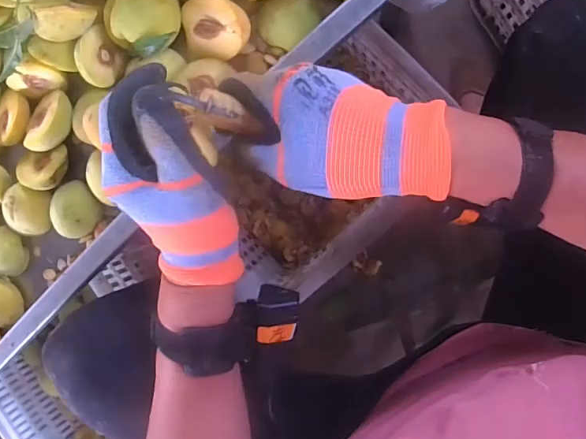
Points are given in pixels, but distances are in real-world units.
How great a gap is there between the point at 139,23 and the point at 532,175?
0.325m

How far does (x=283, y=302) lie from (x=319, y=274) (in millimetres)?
248

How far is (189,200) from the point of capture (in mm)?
271

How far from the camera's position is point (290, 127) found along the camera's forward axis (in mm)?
277

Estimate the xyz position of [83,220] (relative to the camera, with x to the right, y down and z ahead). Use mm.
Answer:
(-201, 1, 438)

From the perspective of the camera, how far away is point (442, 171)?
0.848 ft

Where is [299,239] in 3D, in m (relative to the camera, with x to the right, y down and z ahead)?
(0.011, 0.034, 0.832)

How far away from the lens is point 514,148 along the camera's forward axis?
257 millimetres

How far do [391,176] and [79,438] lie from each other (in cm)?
82.8

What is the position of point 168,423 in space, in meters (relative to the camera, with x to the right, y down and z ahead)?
(-0.088, 0.150, 0.326)

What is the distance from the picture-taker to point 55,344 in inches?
14.46

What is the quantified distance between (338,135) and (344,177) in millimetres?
25

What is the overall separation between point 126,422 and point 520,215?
338mm

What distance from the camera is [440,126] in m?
0.260

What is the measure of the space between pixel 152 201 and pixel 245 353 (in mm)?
135

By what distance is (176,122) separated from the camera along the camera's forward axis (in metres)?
0.257

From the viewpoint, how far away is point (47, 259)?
1.563 feet

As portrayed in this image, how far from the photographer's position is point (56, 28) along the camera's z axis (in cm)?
35.8
